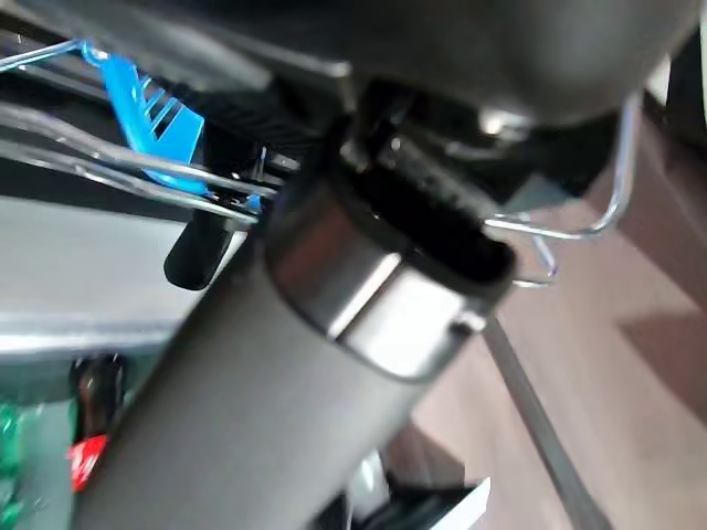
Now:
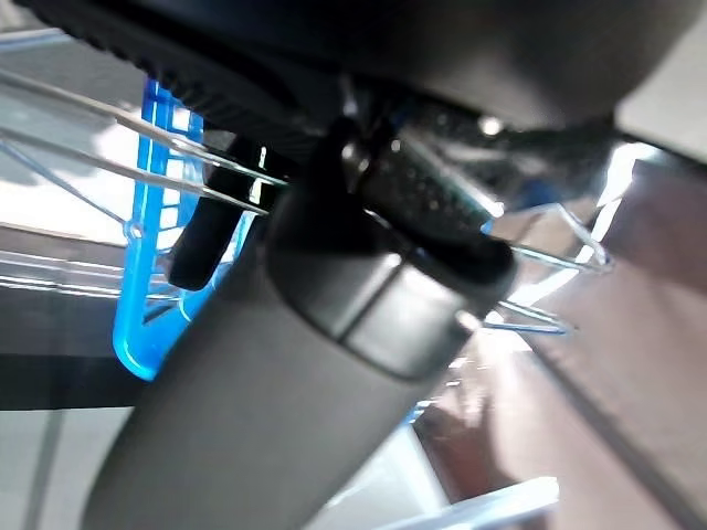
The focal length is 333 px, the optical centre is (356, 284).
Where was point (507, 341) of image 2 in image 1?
hidden
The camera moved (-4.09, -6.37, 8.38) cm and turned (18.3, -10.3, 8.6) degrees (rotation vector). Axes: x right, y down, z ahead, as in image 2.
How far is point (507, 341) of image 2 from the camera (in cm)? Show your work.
In image 1: hidden, so can't triangulate
Depth by eye: about 95.3 cm
